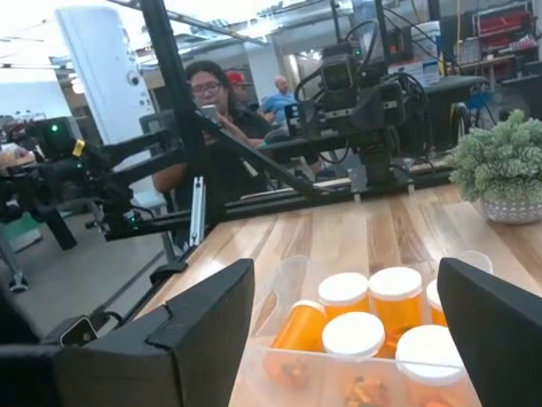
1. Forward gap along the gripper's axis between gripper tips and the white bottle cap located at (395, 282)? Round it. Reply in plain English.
Something like 18 cm.
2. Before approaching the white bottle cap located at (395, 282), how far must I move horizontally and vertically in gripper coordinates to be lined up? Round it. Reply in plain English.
Move 6 cm to the right and 12 cm down.
